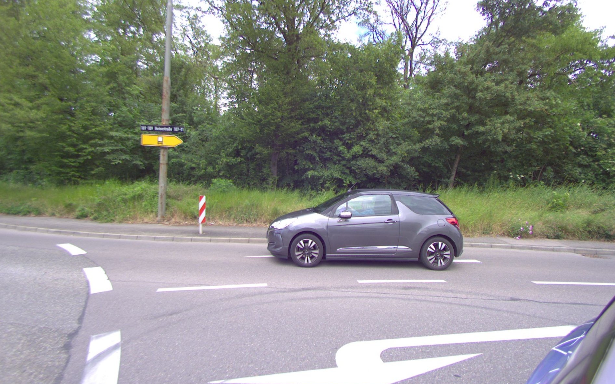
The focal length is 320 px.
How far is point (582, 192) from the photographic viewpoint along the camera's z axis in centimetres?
1111

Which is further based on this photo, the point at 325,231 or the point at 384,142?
the point at 384,142

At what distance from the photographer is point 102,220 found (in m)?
10.6

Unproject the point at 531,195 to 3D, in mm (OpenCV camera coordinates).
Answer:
(7739, 117, 11295)

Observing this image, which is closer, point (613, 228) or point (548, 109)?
point (613, 228)

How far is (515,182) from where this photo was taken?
12.6m

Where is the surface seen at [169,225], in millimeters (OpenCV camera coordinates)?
(-4330, 1001, 10075)

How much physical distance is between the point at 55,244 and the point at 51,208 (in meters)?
5.93

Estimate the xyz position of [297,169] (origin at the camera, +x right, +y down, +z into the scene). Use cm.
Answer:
(-56, -118, 1776)

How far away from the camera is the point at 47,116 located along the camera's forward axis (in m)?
13.7

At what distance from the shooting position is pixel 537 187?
11.5 m

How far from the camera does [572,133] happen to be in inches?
463

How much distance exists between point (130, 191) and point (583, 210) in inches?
596

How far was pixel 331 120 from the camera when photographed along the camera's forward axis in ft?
47.9

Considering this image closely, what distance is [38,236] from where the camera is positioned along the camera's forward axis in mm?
8465

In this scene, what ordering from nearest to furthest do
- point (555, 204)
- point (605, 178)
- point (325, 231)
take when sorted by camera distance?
point (325, 231)
point (555, 204)
point (605, 178)

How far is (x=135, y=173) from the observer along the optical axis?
1672cm

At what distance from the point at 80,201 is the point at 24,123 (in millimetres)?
3737

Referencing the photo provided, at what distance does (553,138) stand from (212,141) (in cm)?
1484

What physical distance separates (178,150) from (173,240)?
10.4 meters

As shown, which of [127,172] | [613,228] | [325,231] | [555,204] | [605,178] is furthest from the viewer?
[127,172]

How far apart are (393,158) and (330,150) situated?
10.1 ft

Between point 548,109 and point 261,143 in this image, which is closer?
point 548,109
